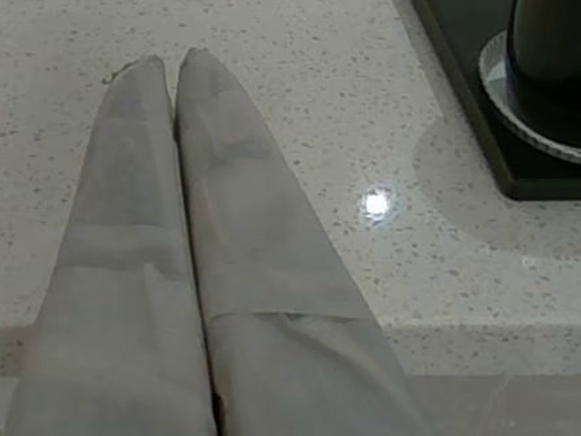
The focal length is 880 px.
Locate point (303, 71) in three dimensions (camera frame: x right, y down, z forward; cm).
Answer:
(0.7, -7.8, 47.3)

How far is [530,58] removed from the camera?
417 millimetres

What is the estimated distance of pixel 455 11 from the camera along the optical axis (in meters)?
0.518

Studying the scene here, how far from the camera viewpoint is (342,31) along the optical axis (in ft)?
1.649

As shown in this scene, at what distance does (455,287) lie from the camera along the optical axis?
386 millimetres

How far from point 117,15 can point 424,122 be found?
7.01 inches

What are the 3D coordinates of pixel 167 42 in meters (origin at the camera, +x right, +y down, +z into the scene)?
(-0.067, -0.096, 0.473)

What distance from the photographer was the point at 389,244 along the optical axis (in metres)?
0.396

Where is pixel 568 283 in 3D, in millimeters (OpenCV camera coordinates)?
(111, 26, 397)

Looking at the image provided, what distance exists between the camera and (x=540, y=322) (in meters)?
0.381

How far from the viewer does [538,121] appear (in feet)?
1.417

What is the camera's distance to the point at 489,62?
0.458 m

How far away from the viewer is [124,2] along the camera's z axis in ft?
1.628
